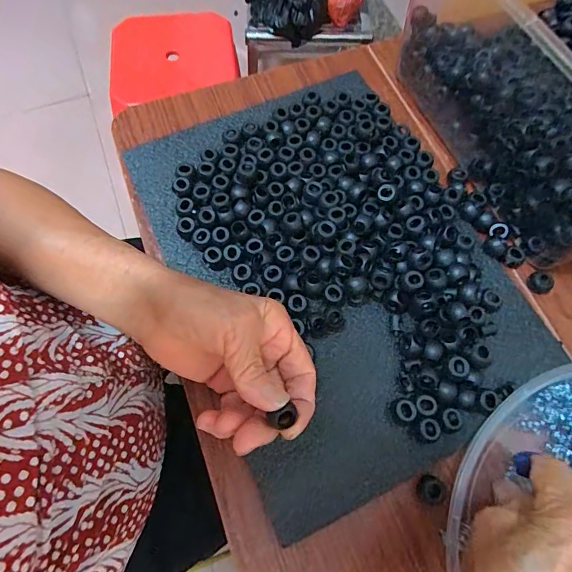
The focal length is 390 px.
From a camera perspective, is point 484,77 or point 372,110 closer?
point 484,77

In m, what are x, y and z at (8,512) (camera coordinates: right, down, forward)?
(-0.149, 0.120, 0.207)

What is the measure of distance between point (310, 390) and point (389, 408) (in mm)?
75

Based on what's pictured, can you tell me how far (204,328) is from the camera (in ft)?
0.744

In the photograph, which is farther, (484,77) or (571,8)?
(571,8)

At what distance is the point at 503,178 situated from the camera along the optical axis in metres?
0.330

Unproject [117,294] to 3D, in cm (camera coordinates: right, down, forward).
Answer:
(-10.9, 0.4, 24.8)

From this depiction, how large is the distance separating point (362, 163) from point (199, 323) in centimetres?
21.0

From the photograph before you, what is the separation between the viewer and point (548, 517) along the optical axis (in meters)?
0.201

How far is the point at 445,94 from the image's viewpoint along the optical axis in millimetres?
353

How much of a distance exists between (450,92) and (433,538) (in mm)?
348

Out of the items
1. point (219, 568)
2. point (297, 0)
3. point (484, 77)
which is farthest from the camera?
point (297, 0)

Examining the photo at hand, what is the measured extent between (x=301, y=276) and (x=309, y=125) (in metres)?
0.150

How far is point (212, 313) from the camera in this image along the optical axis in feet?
0.746

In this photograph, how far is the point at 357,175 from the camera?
33.8 cm

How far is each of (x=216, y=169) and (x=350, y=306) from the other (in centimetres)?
16.3

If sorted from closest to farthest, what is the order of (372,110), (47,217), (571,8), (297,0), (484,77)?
(47,217) → (484,77) → (372,110) → (571,8) → (297,0)

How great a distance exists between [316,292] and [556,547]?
19.0 cm

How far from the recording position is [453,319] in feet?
0.968

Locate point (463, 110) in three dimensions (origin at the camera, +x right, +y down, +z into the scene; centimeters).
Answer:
(15.2, -15.3, 34.3)

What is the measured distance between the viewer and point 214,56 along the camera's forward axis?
781 millimetres

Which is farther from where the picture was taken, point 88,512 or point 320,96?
point 320,96

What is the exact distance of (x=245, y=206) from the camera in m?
0.323
